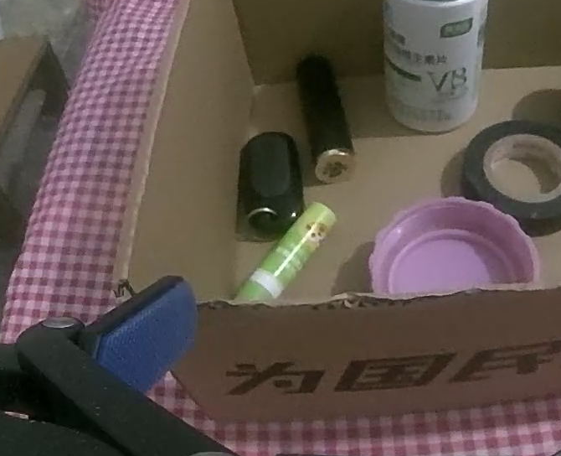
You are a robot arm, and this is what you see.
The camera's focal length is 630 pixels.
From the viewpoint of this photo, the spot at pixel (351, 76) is 36.0 cm away.
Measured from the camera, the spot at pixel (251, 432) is 25.1 cm away.
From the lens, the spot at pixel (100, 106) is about 37.6 cm away.
